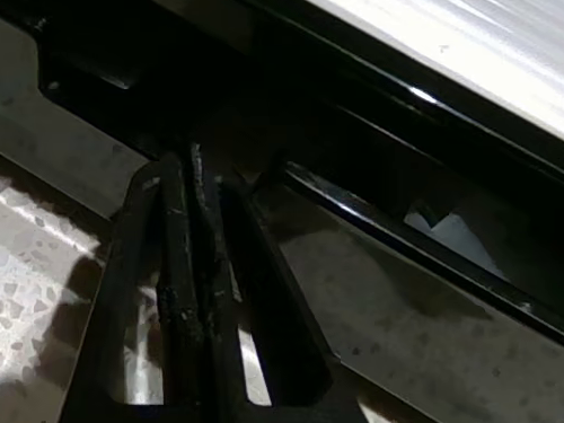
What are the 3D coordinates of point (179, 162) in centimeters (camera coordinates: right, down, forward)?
(-1.8, -0.8, 12.3)

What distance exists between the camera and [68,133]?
0.453 feet

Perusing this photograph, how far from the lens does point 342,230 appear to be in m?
0.125

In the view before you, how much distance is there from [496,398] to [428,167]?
0.047m

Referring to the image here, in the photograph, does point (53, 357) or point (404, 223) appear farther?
point (53, 357)

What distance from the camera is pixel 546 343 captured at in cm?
12.5

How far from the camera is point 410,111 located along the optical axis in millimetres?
120

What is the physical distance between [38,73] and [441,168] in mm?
71

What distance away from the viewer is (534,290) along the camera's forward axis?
13.4 cm

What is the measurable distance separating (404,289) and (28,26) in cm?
7.8

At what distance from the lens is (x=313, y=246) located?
130mm

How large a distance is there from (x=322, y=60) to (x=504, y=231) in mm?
41

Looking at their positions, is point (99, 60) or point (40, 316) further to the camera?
point (40, 316)

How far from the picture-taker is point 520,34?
13.6cm

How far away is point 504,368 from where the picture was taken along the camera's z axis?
13.4 cm

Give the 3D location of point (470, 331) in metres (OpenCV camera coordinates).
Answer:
(0.030, 0.020, 0.130)

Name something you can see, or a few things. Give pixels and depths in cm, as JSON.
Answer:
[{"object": "drawer", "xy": [508, 388], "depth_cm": 13.9}]
